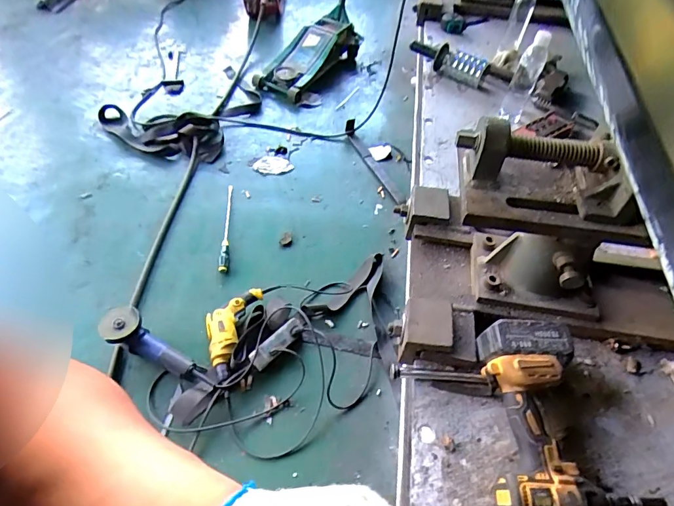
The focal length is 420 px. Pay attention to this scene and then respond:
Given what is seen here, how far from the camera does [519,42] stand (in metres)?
1.189

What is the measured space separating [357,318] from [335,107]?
41.67 inches

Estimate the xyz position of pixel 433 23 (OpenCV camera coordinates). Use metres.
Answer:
(0.291, -0.694, 1.275)

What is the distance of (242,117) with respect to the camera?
6.081 ft

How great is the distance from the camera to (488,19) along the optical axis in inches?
52.50

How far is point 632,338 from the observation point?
25.94 inches

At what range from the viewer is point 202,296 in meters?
1.288

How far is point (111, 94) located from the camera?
1985 millimetres

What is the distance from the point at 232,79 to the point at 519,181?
1953mm

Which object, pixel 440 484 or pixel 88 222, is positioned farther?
pixel 88 222

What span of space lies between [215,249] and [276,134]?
26.65 inches

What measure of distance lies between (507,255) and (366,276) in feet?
2.291

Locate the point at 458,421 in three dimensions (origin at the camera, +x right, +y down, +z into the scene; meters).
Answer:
(0.172, 0.238, 0.597)

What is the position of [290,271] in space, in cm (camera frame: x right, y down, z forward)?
(-14.9, 5.8, 135.1)

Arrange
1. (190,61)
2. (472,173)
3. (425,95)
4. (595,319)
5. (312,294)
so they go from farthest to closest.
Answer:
(190,61), (312,294), (425,95), (595,319), (472,173)

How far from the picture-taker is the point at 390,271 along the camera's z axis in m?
1.363

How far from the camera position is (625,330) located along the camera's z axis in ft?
2.156

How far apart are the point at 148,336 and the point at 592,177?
108.6cm

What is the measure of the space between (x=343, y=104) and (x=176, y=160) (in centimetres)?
76.6

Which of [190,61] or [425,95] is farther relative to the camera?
[190,61]

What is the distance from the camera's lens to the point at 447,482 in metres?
0.549

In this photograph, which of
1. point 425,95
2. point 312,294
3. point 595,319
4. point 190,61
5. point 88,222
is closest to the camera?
point 595,319

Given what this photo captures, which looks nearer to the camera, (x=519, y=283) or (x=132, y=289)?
(x=519, y=283)
